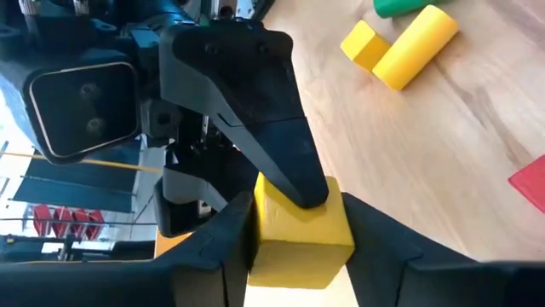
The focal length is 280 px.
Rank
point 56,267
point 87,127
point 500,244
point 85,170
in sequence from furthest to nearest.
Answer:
point 85,170, point 500,244, point 87,127, point 56,267

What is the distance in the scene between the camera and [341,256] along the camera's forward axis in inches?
3.42

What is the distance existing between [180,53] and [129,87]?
4.1cm

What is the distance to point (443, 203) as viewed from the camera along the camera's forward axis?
7.37 inches

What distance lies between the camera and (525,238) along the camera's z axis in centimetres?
14.9

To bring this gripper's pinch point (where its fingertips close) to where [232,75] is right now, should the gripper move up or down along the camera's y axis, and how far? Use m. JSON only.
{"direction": "up", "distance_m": 0.050}

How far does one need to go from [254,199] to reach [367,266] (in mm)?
41

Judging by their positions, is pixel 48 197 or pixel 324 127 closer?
pixel 324 127

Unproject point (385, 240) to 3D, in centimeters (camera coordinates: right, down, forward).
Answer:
(2.8, 2.1, 6.9)

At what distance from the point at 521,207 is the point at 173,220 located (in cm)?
20.1

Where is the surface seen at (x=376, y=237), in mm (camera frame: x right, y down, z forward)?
(27, 22, 74)

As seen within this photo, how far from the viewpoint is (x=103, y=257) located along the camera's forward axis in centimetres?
144.1

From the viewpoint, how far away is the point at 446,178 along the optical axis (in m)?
0.19

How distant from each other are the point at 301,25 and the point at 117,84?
0.33 m

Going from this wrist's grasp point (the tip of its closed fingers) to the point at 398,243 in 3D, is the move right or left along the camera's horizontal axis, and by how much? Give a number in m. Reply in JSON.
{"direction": "right", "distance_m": 0.019}

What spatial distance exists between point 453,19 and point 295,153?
0.18 m

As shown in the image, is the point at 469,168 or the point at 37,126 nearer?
the point at 37,126

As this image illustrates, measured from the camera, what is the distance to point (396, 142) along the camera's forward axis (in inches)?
8.96

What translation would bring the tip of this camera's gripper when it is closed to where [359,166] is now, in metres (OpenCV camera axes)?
(0.068, -0.010, 0.142)

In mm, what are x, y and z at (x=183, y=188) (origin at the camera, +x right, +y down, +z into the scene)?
(-49, 17, 148)

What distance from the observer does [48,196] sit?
2299 millimetres

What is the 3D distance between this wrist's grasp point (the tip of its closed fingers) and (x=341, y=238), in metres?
0.03

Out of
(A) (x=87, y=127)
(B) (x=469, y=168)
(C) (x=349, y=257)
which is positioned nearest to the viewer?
(C) (x=349, y=257)

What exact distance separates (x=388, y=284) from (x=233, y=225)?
0.139 feet

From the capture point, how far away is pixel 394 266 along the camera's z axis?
0.216ft

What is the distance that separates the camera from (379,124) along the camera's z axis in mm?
245

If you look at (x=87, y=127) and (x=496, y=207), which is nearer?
(x=87, y=127)
